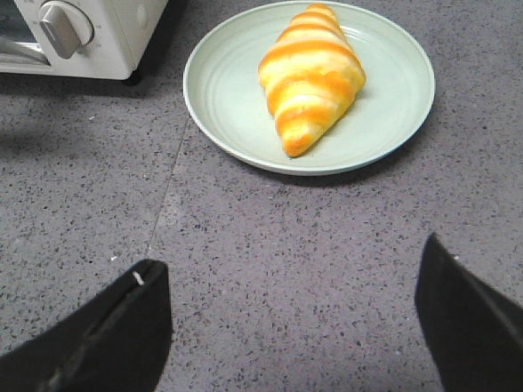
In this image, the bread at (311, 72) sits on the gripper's right.
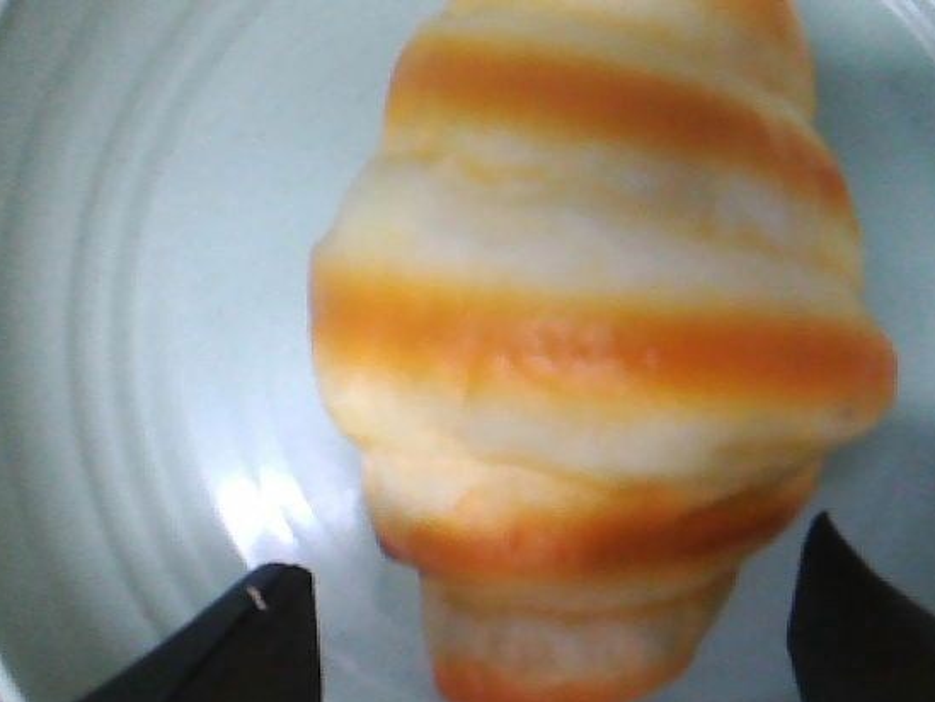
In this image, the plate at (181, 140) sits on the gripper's left.
